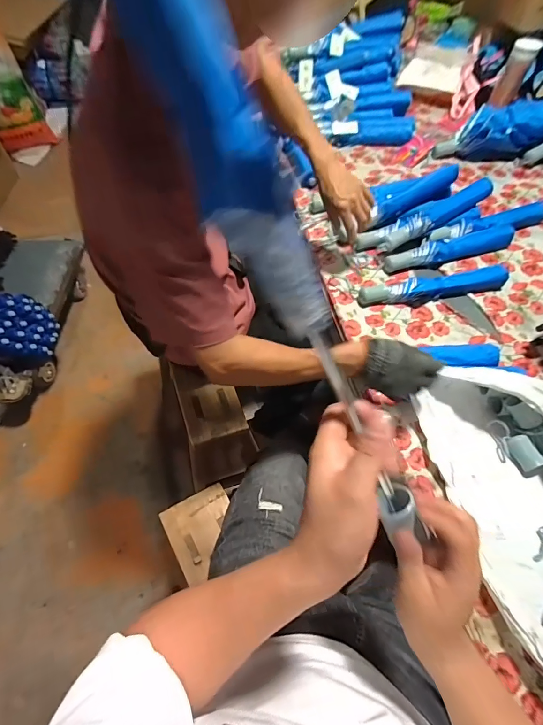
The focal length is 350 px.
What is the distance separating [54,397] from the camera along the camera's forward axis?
1.452 m

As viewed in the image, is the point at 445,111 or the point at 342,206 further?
the point at 445,111

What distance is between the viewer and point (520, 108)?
1.099 meters

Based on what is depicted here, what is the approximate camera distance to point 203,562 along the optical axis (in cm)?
62.3

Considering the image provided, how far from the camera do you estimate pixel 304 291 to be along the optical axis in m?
0.223

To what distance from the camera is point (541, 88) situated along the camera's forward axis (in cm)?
115.0

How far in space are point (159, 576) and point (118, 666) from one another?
40.94 inches

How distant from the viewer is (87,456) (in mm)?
1319

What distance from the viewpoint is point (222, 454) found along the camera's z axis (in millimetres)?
1333

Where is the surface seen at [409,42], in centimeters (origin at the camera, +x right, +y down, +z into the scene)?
(52.4, -122.5, 155.4)

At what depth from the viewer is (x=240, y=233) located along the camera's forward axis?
7.97 inches

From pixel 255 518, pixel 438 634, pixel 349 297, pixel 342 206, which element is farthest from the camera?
pixel 349 297

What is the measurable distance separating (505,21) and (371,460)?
1.776 meters

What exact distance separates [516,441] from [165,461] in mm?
1082

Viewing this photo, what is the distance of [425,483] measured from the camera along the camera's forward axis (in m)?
0.626

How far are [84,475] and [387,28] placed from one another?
71.91 inches

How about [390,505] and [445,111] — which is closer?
[390,505]

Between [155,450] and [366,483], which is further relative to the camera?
[155,450]

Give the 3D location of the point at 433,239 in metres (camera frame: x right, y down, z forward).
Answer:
(0.399, -0.296, 0.951)

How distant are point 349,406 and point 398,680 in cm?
44.4

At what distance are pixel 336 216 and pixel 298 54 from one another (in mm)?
783

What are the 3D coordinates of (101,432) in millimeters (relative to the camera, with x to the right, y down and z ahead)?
(-702, 293, 1375)

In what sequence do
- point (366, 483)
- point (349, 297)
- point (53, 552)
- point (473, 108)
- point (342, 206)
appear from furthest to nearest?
point (473, 108), point (53, 552), point (349, 297), point (342, 206), point (366, 483)
